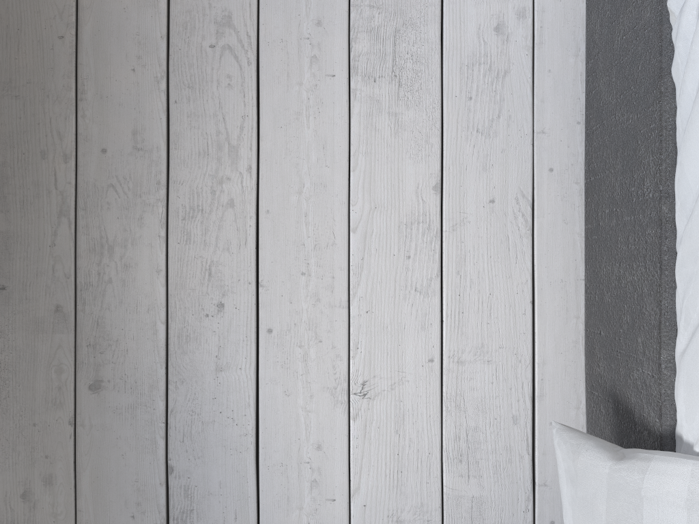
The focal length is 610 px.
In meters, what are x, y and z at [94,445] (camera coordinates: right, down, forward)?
(-0.48, 0.35, 1.14)

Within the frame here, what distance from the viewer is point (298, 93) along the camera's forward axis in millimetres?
1145

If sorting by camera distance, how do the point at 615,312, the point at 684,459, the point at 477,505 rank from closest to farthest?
the point at 684,459 → the point at 615,312 → the point at 477,505

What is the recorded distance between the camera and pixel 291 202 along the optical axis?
1144 mm

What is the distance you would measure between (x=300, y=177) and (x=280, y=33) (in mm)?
275

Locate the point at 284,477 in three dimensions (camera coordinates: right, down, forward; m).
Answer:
(-0.12, 0.41, 1.14)

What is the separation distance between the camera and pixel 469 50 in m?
1.15

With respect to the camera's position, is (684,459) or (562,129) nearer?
(684,459)

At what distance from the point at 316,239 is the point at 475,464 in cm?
52

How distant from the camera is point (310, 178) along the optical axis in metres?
1.14

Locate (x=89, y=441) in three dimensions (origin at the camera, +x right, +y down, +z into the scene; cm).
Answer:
(-49, 34, 114)

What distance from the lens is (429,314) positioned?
1.14 m

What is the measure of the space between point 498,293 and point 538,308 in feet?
0.26

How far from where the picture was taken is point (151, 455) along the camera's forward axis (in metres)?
1.14

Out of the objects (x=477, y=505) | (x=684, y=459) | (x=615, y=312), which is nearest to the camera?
(x=684, y=459)

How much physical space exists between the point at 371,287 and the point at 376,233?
0.10 metres

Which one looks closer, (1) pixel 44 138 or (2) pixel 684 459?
(2) pixel 684 459

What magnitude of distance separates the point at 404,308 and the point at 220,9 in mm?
664

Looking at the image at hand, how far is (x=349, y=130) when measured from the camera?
1170mm

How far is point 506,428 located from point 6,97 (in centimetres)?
113

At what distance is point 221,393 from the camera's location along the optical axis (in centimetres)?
114

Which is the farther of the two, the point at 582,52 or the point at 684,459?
the point at 582,52

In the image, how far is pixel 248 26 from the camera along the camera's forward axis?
1.15m
